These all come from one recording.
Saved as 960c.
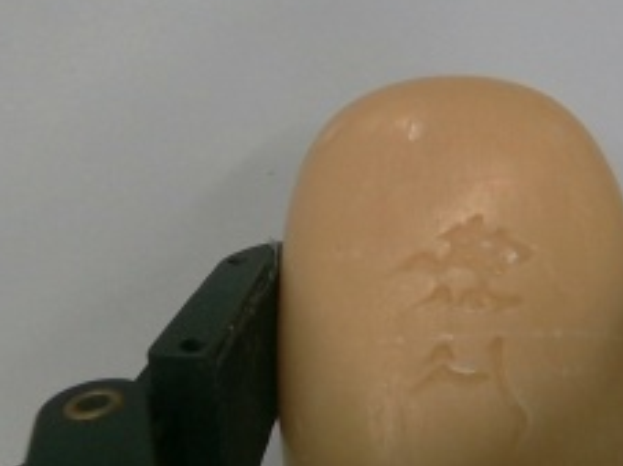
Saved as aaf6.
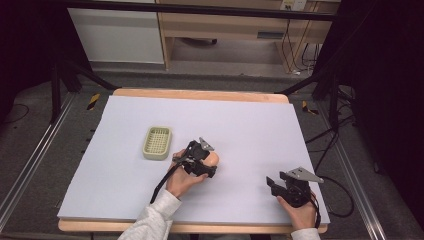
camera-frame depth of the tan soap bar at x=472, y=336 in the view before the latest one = 71 millimeters
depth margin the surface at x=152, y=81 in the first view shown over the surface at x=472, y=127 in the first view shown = 95 millimeters
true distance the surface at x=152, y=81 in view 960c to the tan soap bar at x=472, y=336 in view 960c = 135 millimeters
